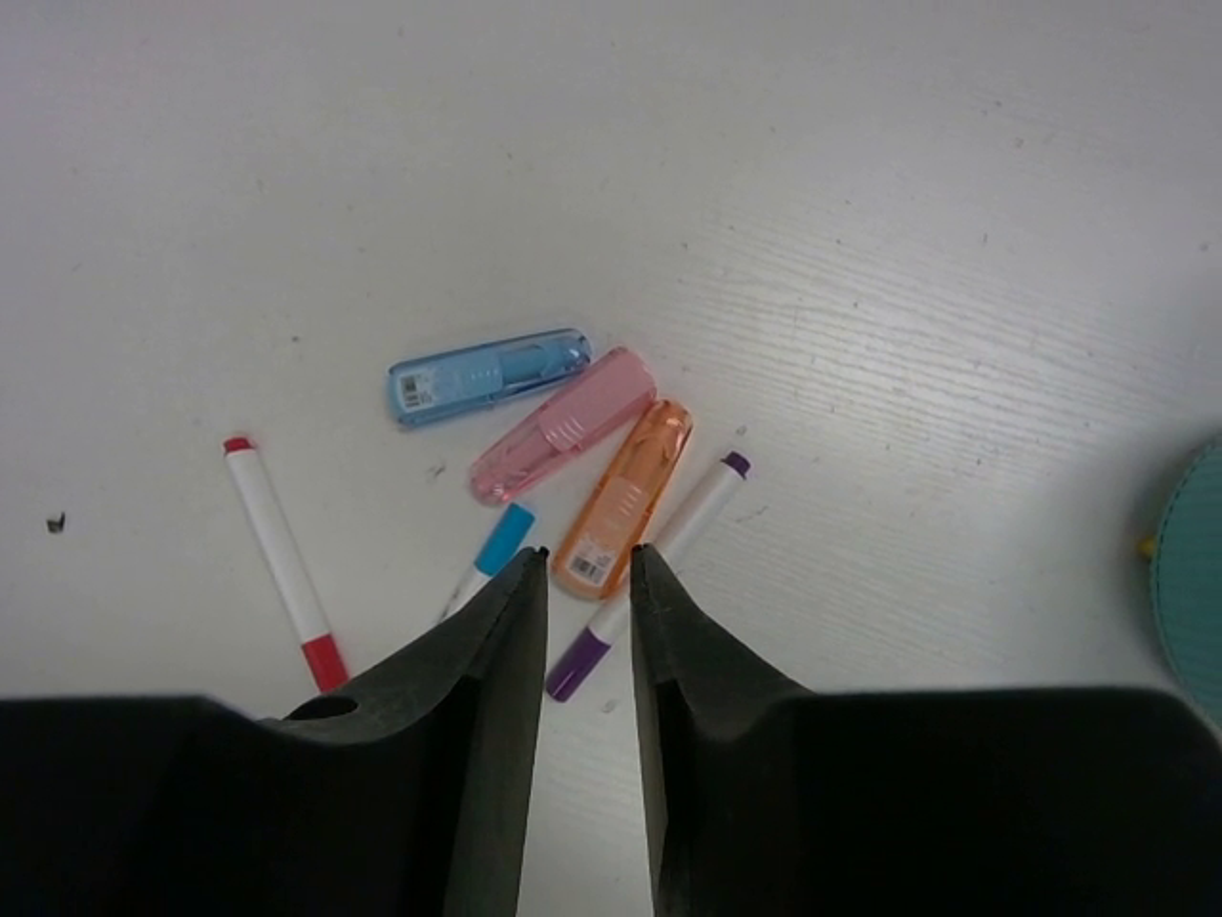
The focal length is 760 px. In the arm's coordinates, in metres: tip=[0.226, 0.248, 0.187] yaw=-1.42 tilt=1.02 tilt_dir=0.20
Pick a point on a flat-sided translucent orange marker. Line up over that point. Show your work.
Flat-sided translucent orange marker: at (592, 558)
Spot straight below the gripper: (636, 569)
Gap right in the image ≈ -0.017 m
Gap up in the image ≈ 0.005 m
Image right, in the arm's axes = (cos(yaw), sin(yaw)) = (cos(-1.42), sin(-1.42)) = (0.150, -0.989)
Image up, in the arm's axes = (-sin(yaw), cos(yaw)) = (0.989, 0.150)
Move = gap right · image right + gap up · image up = -0.017 · (0.150, -0.989) + 0.005 · (0.989, 0.150) = (0.002, 0.018) m
New position = tip + move = (0.226, 0.248) + (0.002, 0.018) = (0.228, 0.266) m
Distance to move = √(0.002² + 0.018²) = 0.018 m
Already lined up (within 0.02 m)? 0.018 < 0.02, so yes
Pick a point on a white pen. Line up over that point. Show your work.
White pen: at (722, 478)
Spot straight below the gripper: (636, 569)
Gap right in the image ≈ 0.035 m
Gap up in the image ≈ 0.036 m
Image right, in the arm's axes = (cos(yaw), sin(yaw)) = (cos(-1.42), sin(-1.42)) = (0.150, -0.989)
Image up, in the arm's axes = (-sin(yaw), cos(yaw)) = (0.989, 0.150)
Move = gap right · image right + gap up · image up = 0.035 · (0.150, -0.989) + 0.036 · (0.989, 0.150) = (0.041, -0.029) m
New position = tip + move = (0.226, 0.248) + (0.041, -0.029) = (0.267, 0.219) m
Distance to move = √(0.041² + (-0.029)²) = 0.050 m
Already lined up (within 0.02 m)? 0.050 ≥ 0.02, so no
